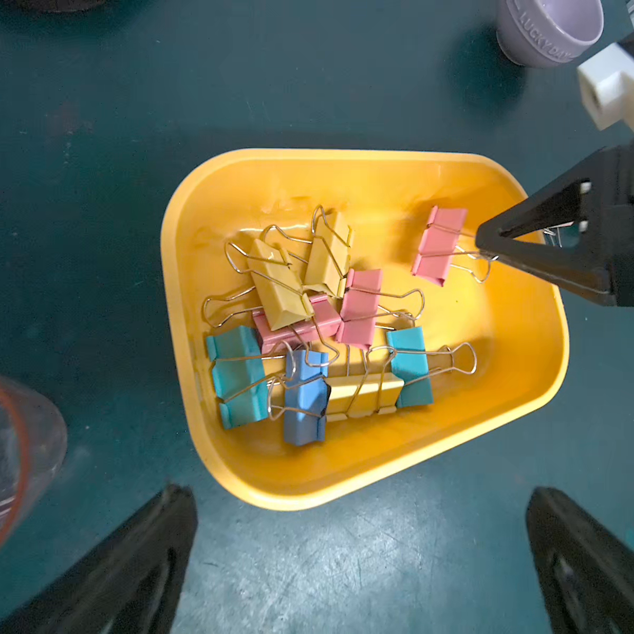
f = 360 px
1. whats the distance gripper tips -> the pink binder clip at [441, 241]
I need it in cm.
20 centimeters.
